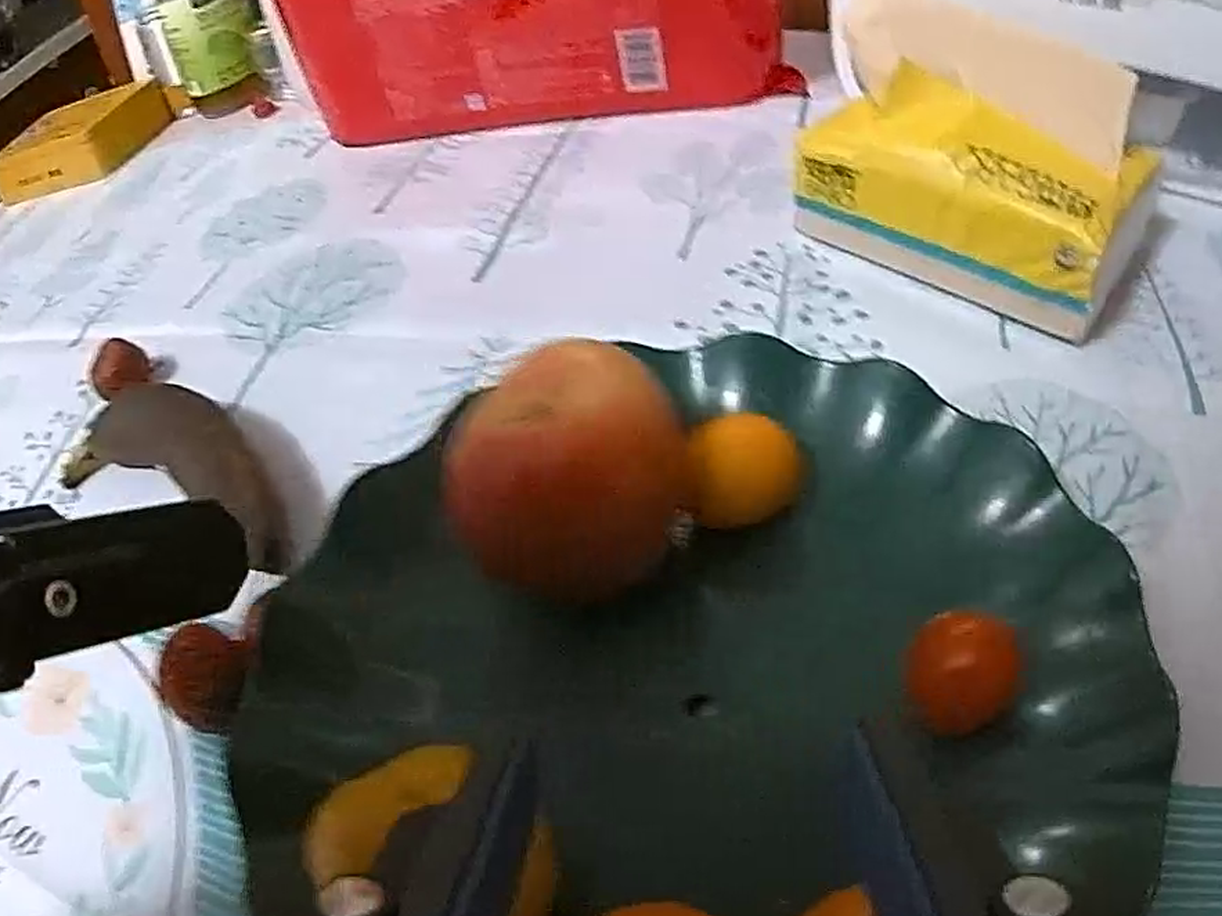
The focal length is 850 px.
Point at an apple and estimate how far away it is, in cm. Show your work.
Location: (565, 479)
Endpoints: (471, 554), (671, 402)
Apparent span = √((671 - 471)² + (554 - 402)²) = 251 px
Real span ≈ 6.3 cm
Depth = focal length · real span / apparent span = 850 · 6.3 / 251 = 21.3 cm
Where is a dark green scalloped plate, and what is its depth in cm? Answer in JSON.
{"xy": [688, 710], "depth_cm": 21.4}
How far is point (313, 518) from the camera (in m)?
0.275
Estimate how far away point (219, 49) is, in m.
0.519
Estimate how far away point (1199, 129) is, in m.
0.341
